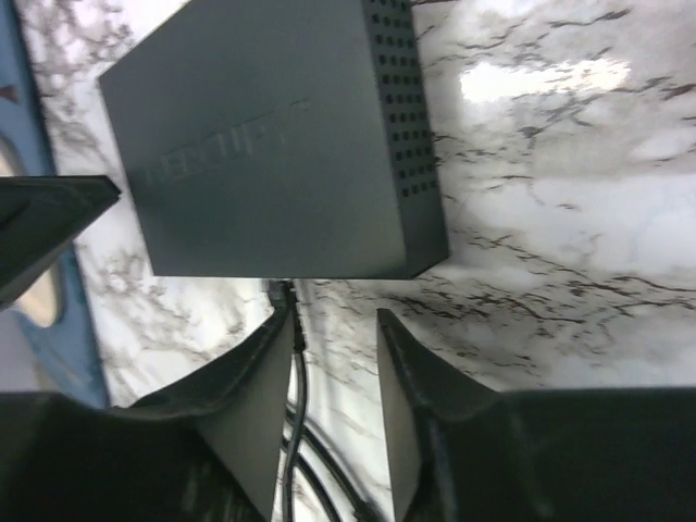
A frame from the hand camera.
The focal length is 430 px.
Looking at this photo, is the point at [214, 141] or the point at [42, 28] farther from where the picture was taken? the point at [42, 28]
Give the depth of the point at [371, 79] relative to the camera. roughly 107 millimetres
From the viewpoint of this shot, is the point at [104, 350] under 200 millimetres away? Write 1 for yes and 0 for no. 0
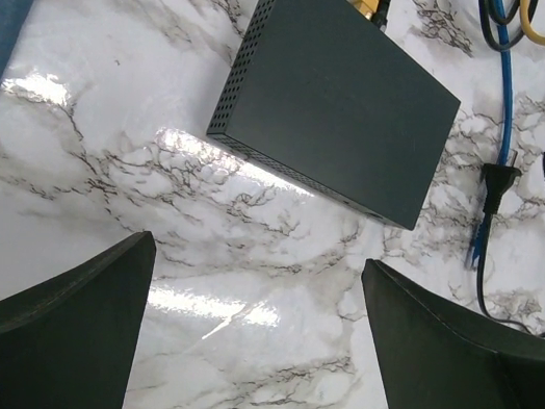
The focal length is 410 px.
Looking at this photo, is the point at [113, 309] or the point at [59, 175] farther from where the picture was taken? the point at [59, 175]
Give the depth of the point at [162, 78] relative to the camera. roughly 209 millimetres
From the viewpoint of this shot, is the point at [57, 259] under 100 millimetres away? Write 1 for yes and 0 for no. 0
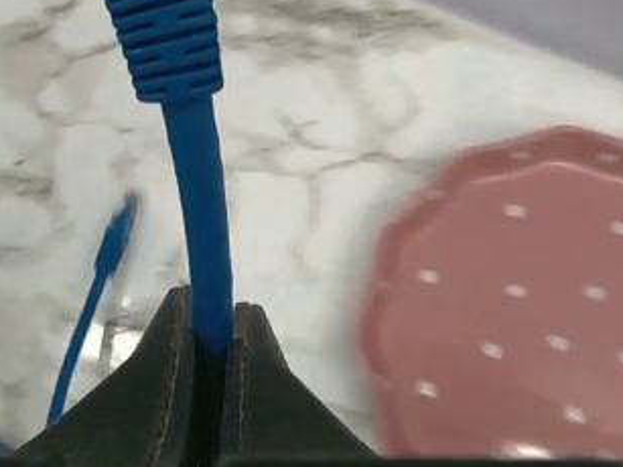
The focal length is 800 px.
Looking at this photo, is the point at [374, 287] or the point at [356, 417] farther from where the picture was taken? the point at [374, 287]
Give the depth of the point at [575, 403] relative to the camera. roughly 361 millimetres
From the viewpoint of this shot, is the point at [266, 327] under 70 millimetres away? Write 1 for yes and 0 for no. 0
